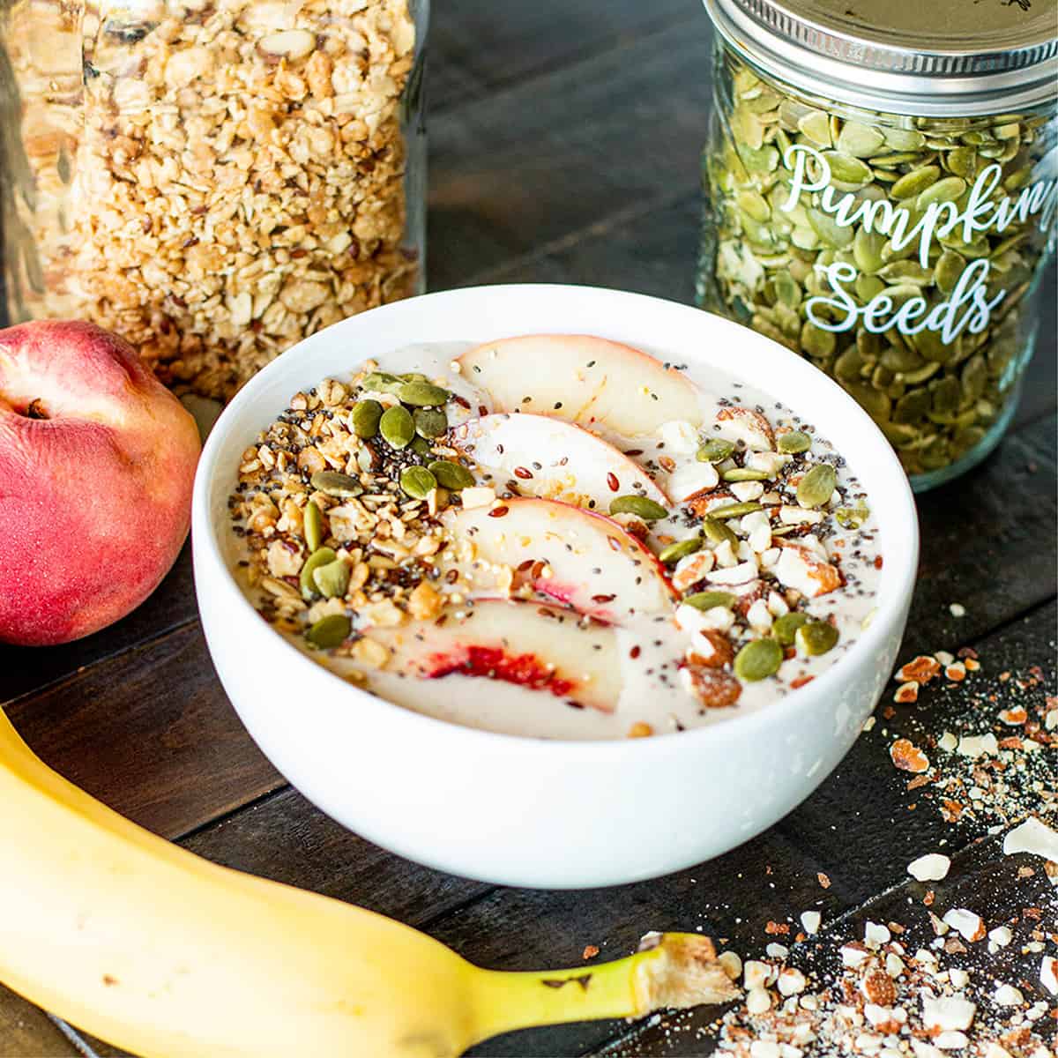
Width of the white ceramic bowl at (510,772) please.
[A] 140 mm [B] 219 mm
=> A
Can the hand, opened 90 mm, get around the smoothie bowl at (554,577)?
[A] Yes [B] No
=> B
Work out how long the bowl rim at (562,744) is.
[A] 719 mm [B] 149 mm [C] 328 mm
=> B
